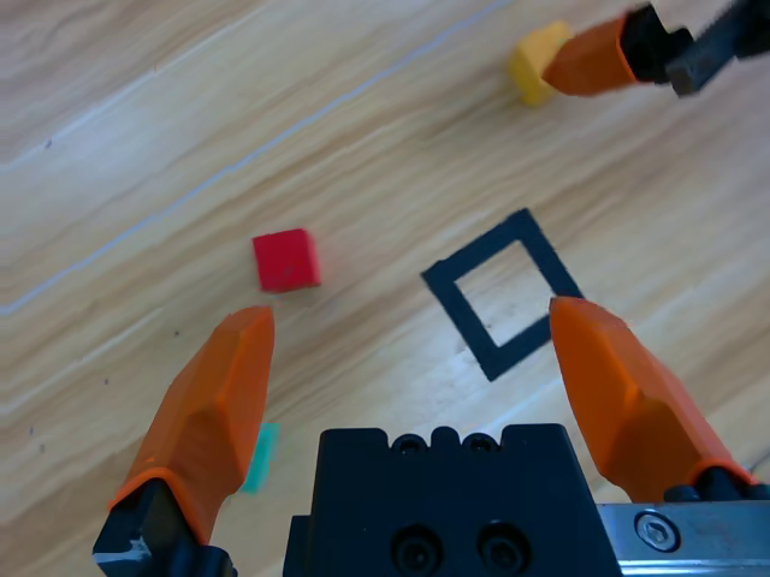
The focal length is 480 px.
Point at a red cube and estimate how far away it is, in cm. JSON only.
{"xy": [286, 259], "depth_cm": 33.6}
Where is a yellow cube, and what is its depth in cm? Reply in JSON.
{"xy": [535, 51], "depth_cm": 34.6}
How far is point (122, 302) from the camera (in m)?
0.374
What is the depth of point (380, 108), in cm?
38.3
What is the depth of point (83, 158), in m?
0.378
